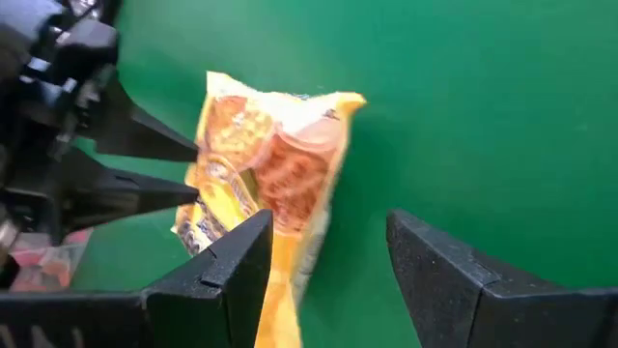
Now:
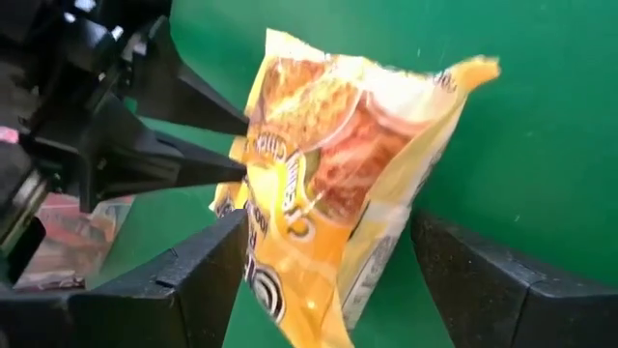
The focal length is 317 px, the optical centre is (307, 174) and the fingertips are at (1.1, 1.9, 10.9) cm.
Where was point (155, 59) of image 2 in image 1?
[108, 104]
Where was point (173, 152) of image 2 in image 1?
[131, 185]
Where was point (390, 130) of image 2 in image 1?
[299, 151]
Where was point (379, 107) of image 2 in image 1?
[289, 131]
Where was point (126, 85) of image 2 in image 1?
[84, 128]
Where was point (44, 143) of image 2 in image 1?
[17, 192]
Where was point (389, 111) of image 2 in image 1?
[296, 133]
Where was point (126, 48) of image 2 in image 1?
[80, 97]
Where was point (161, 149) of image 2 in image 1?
[120, 184]
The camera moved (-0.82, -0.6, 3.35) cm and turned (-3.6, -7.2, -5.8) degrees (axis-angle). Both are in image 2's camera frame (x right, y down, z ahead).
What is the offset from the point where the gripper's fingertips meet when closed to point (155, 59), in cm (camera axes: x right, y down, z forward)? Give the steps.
Same point in image 1: (108, 104)
Lens distortion: small, but the parallax is too slight for a reliable depth
Depth by eye ≈ 17.3 cm
Right of the camera ≈ -8.4 cm
Down from the camera ≈ -6.4 cm
Offset = (right, down, depth) - fingertips = (-8.4, -6.4, 17.3) - (1.1, 1.9, 10.9) = (-9.5, -8.3, 6.4) cm
Between the fingers? no
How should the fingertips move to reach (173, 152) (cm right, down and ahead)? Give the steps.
Same point in image 1: (131, 185)
Lens distortion: small
Corrected for the turn = (131, 185) rotated by (3.6, 7.2, 5.8) degrees = (180, 150)
Shift in x = 180 - 173 = 7 px, too small to triangulate
Depth by eye ≈ 15.5 cm
Right of the camera = (x - centre x) * depth / focal length = (173 - 307) * 15.5 / 317 = -6.6 cm
Down from the camera = (y - centre y) * depth / focal length = (152 - 174) * 15.5 / 317 = -1.1 cm
Offset = (right, down, depth) - fingertips = (-6.6, -1.1, 15.5) - (1.1, 1.9, 10.9) = (-7.7, -3.0, 4.6) cm
Between the fingers? no
